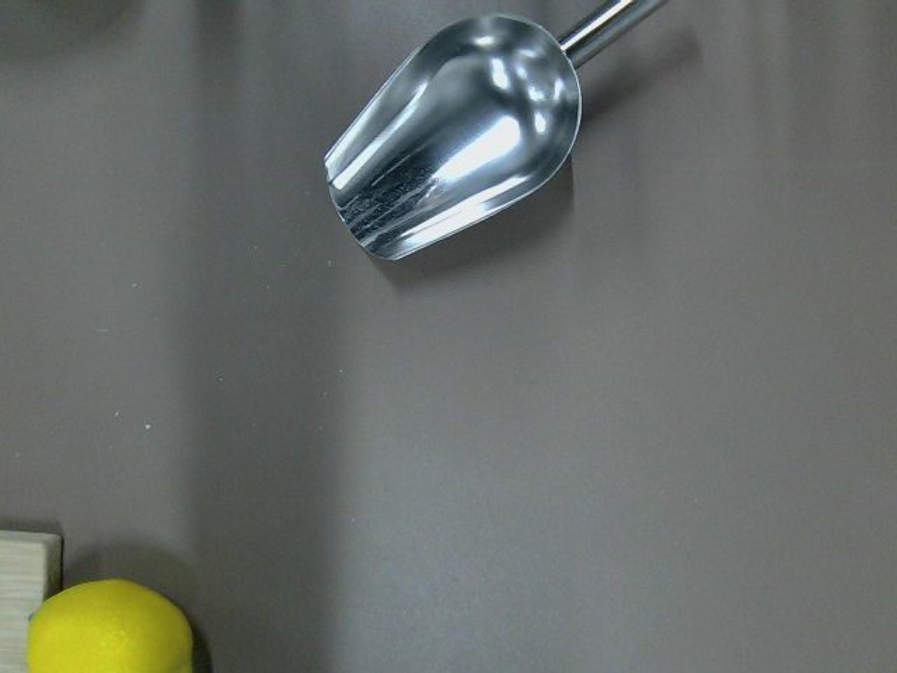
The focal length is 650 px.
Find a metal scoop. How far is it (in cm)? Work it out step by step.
Location: (471, 125)
Opposite edges: (440, 31), (553, 173)
Size in the image = sqrt((553 - 440)**2 + (173 - 31)**2) = 181 px
Actual size ~ 9.4 cm
Depth = focal length * actual size / size in the image = 650 * 9.4 / 181 = 33.8 cm
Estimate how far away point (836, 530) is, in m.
0.371
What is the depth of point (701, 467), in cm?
37.2
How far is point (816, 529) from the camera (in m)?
0.371
